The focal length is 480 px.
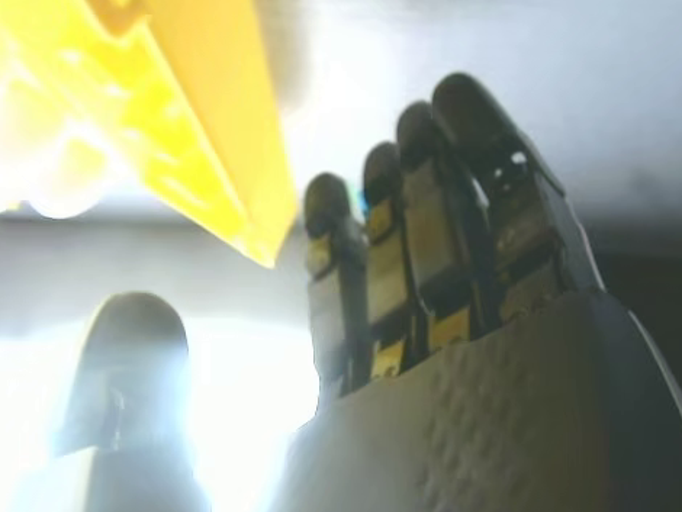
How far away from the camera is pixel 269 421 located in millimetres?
423

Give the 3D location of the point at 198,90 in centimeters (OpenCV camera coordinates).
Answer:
(-3.7, -4.3, 13.1)

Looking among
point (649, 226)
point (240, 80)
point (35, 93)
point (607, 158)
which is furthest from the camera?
point (649, 226)

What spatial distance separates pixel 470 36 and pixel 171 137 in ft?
0.425

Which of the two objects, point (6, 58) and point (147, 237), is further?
point (147, 237)

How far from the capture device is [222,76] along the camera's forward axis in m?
0.139

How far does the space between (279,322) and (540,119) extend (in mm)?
279

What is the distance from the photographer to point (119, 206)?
0.422 metres

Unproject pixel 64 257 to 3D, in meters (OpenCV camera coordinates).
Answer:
(-0.258, 0.002, 0.461)

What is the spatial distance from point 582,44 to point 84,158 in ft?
0.798

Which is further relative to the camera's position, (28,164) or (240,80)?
(28,164)

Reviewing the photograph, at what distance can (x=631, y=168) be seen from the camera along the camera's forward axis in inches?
11.57

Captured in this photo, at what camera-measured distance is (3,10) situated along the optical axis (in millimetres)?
165

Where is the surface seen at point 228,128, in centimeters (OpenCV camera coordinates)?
(-3.5, -4.0, 15.7)

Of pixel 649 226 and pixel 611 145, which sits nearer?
pixel 611 145

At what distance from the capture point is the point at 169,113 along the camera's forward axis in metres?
0.198

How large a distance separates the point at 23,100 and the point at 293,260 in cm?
26.5

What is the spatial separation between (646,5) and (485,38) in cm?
5.9

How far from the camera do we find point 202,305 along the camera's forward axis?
44.5 cm

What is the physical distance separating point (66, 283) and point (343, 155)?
1.013 feet

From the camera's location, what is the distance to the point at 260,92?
0.544 ft

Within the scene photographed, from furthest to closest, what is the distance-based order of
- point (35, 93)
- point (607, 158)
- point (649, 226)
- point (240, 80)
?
point (649, 226) → point (607, 158) → point (35, 93) → point (240, 80)

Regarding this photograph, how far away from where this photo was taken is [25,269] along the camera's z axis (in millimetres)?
462
